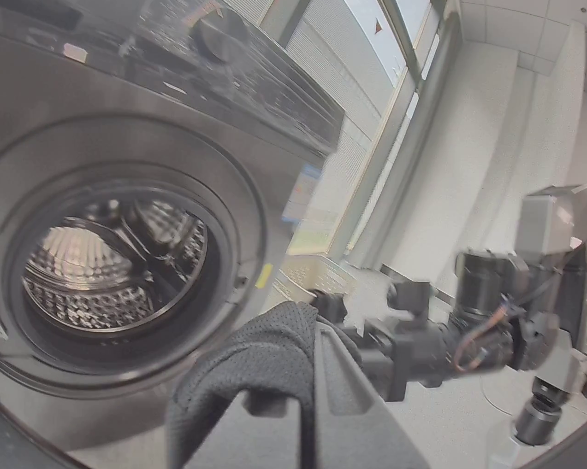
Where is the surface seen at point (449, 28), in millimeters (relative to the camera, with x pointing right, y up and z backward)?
(1543, 1967, -1506)

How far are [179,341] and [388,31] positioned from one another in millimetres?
2099

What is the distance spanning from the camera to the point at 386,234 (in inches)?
92.99

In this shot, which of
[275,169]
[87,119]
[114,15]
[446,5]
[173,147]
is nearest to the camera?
[114,15]

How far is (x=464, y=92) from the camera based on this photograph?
182.4 cm

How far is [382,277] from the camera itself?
2362 millimetres

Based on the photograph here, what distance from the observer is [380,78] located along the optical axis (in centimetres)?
152.2

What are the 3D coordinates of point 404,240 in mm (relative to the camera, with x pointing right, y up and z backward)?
(1150, -83, -2363)

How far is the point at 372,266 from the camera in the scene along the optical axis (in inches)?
96.61

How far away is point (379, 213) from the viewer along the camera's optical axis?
2153 mm

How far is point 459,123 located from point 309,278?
7.203 feet

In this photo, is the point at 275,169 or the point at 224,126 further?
the point at 275,169

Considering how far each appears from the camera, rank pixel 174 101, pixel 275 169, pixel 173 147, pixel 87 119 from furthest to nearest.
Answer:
pixel 275 169, pixel 173 147, pixel 174 101, pixel 87 119

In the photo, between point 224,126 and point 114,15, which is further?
point 224,126

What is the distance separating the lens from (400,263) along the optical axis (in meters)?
2.409

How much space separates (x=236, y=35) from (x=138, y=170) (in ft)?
0.578

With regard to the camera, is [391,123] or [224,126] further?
[391,123]

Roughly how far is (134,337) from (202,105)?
415 millimetres

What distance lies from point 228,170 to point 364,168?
6.120ft

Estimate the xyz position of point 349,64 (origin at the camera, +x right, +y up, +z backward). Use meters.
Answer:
(0.344, 1.043, -1.222)

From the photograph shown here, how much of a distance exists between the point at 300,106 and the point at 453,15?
9.038 ft

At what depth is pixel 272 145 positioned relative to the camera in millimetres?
322

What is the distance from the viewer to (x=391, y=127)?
1854 millimetres
